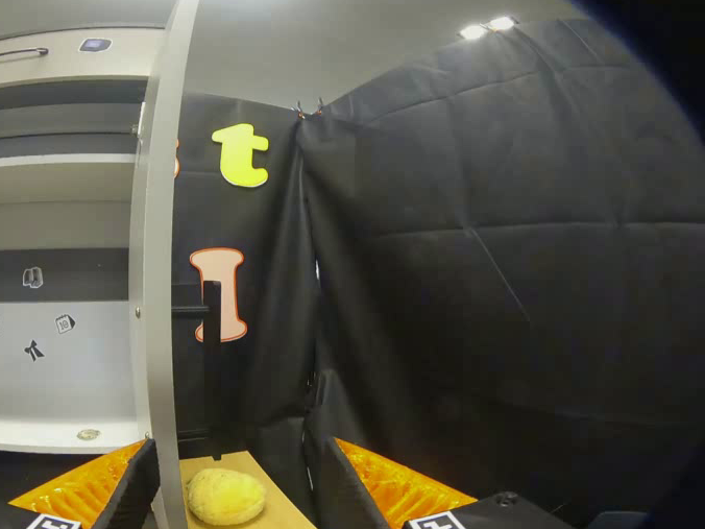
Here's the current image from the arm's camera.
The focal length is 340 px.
How much distance separates the camera from the spot at (274,230) (millimeters)? A rough figure will do. Return JSON.
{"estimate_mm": 1109}
I want to know how far the spot at (450,244) is from the camera. In millimeters, please. A rough figure will do. Return JSON.
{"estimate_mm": 737}
The spot at (259,215) vs the spot at (400,303): is the first one farther from the camera? Return JSON.
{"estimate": true}
Which is closer to the camera if you compare the spot at (89,395) and the spot at (357,320)? Return JSON.
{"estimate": "spot at (89,395)"}
